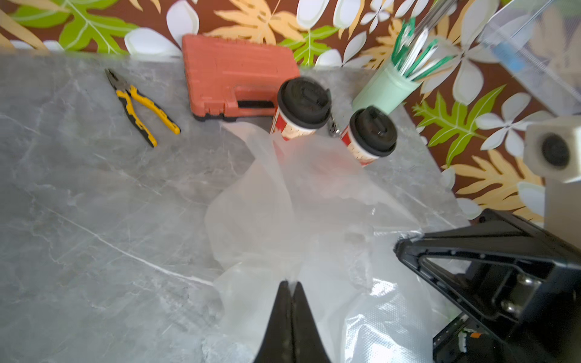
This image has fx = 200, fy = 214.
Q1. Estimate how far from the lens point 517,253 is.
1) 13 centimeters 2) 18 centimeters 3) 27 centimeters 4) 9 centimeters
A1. 1) 13 centimeters

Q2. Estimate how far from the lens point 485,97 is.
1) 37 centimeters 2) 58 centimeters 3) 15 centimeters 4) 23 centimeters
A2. 2) 58 centimeters

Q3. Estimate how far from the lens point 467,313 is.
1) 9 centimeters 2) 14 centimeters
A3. 2) 14 centimeters

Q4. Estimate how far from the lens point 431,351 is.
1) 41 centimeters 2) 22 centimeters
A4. 1) 41 centimeters

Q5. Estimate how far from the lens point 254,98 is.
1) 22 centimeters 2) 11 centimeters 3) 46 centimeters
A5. 3) 46 centimeters

